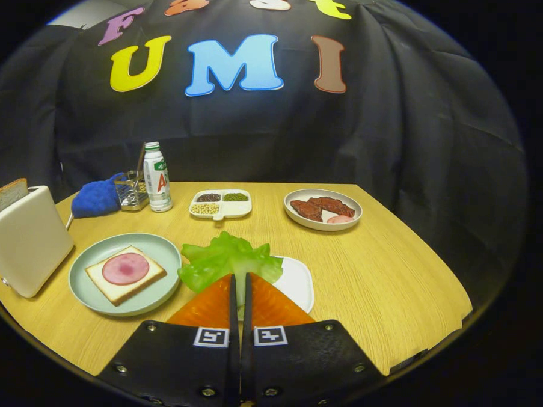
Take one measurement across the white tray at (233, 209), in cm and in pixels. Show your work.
True span ≈ 17.7 cm
Edges: (189, 205), (251, 205)
Span in pixels = 251 − 189 = 62 px
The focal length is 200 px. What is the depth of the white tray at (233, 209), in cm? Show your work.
Depth = focal length × true span ÷ span in pixels = 200 × 17.7 ÷ 62 = 57.1 cm
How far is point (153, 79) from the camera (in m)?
0.616
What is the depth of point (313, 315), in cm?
20.8
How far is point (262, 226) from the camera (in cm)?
46.5
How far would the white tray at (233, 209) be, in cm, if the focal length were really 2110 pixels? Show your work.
Depth = focal length × true span ÷ span in pixels = 2110 × 17.7 ÷ 62 = 602.4 cm
